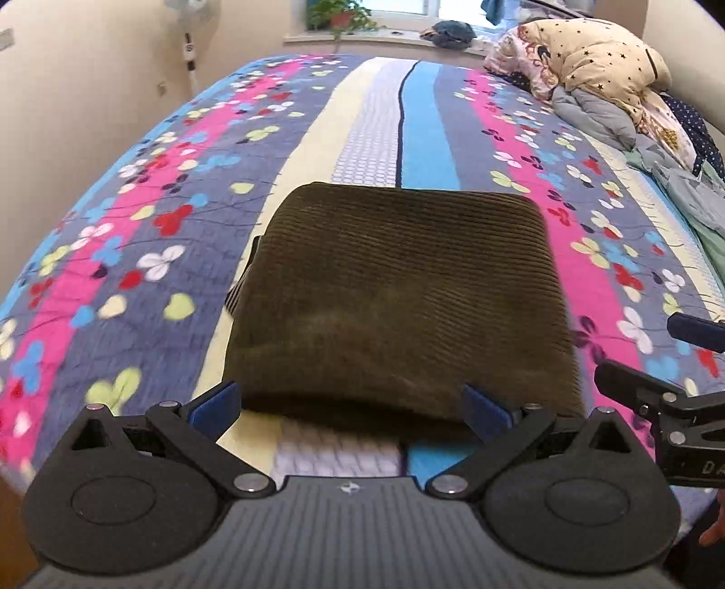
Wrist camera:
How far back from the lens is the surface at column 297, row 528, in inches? 1.9
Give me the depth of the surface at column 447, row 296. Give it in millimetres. 293
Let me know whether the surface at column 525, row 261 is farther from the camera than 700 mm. nope
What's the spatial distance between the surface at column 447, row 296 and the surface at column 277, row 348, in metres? 0.155
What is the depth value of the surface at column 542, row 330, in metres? 0.284
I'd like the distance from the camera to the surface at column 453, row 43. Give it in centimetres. 146.3
